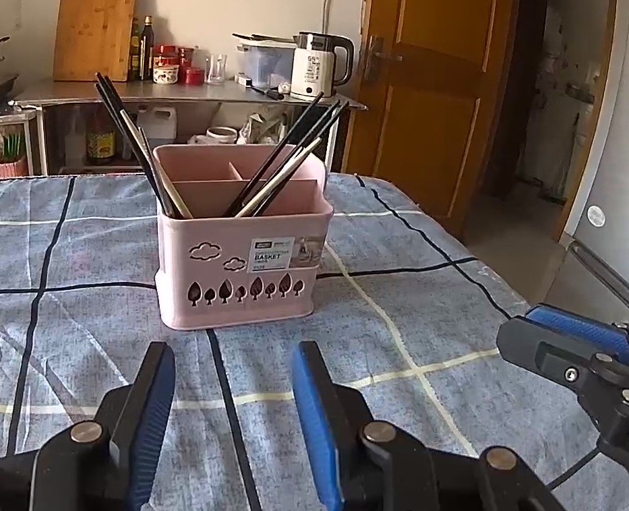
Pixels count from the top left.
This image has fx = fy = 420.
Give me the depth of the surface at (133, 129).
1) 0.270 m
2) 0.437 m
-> 1
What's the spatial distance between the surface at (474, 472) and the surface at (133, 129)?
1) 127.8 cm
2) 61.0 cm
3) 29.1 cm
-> 3
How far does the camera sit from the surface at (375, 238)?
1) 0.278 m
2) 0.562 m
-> 2
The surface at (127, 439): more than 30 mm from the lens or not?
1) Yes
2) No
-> 1
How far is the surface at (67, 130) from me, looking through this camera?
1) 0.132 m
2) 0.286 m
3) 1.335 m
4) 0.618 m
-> 3
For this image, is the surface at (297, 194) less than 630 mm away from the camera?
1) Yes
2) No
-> 1
